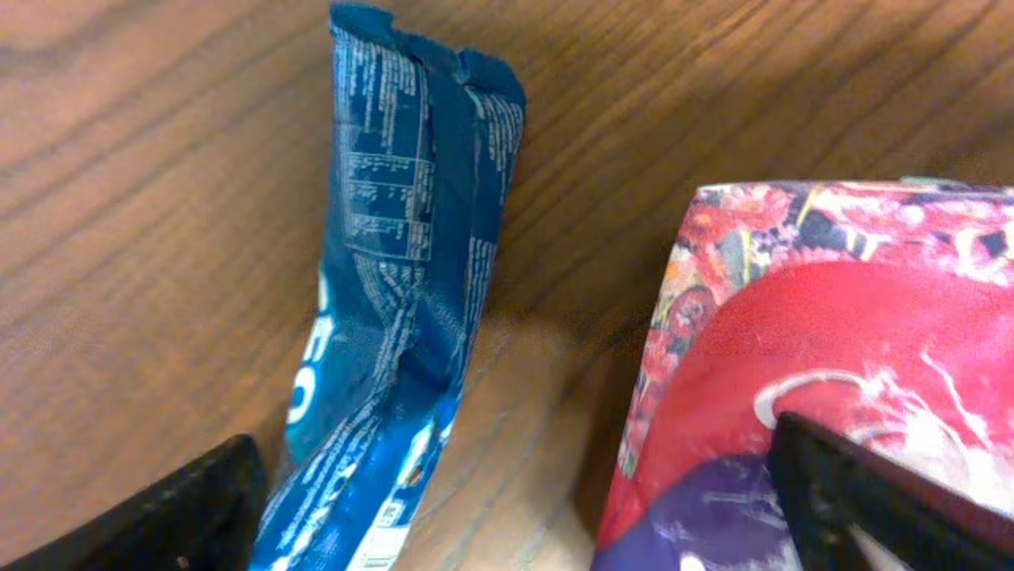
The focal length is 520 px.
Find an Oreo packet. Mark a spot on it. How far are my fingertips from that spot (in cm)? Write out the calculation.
Where the fingertips would meet: at (501, 472), depth ~ 9.5 cm
Oreo packet: at (428, 97), depth ~ 13.4 cm
Forward = object depth - fingertip depth = 13.4 - 9.5 = 3.9 cm
Right of the fingertips ~ -1.9 cm
Down from the fingertips ~ -8.3 cm
Total distance = sqrt(forward**2 + right**2 + down**2) = sqrt(3.9**2 + (-1.9)**2 + (-8.3)**2) = 9.4 cm
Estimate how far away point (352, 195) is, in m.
0.13
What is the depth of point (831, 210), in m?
0.10
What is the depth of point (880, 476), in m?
0.07
